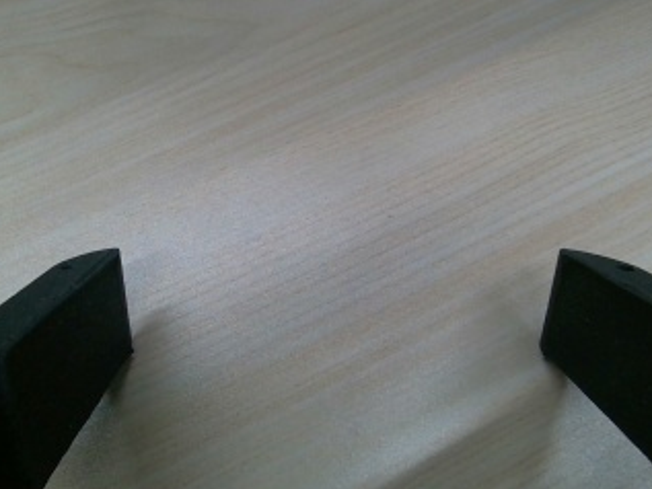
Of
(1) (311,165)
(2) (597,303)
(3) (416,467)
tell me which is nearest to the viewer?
(2) (597,303)

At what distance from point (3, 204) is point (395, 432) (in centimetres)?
14.6

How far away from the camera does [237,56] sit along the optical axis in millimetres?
185

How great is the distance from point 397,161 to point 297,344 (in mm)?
75

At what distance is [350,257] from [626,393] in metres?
0.08

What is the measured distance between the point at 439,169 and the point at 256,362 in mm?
93

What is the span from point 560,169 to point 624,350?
0.325 feet

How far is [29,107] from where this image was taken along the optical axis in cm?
16.4

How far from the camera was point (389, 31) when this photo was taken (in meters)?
0.19

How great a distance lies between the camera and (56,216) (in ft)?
0.47

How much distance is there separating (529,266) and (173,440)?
0.393 feet

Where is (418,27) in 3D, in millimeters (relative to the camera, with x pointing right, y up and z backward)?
(39, 93, -194)

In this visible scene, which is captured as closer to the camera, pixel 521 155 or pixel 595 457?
pixel 595 457

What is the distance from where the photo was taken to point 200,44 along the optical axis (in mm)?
187

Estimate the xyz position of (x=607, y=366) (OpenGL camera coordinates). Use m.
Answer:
(0.053, -0.023, -0.087)

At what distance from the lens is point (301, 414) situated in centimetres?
12.3

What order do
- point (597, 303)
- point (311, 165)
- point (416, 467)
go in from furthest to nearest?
point (311, 165) → point (416, 467) → point (597, 303)

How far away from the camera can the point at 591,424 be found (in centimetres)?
12.6

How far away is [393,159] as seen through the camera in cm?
16.3

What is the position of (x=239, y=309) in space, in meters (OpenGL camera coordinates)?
(-0.027, -0.020, -0.136)

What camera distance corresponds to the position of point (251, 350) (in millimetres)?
131

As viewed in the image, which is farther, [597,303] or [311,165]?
[311,165]

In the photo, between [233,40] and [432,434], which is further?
[233,40]
